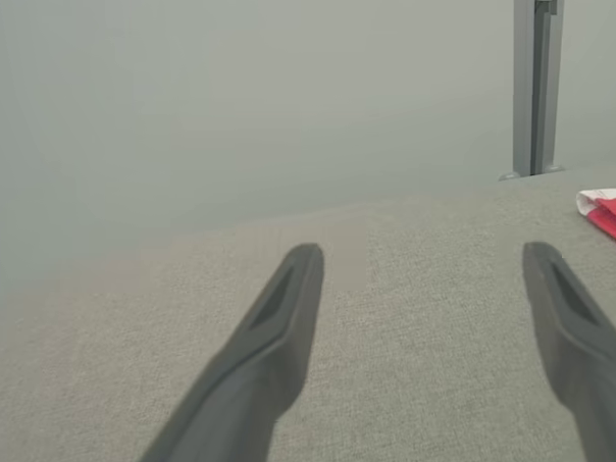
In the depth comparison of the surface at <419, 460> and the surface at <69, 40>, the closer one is the surface at <419, 460>.
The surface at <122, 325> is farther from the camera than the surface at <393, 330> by 3.1 inches.
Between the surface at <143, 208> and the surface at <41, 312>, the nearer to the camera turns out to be the surface at <41, 312>.
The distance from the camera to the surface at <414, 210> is 16.1 inches.
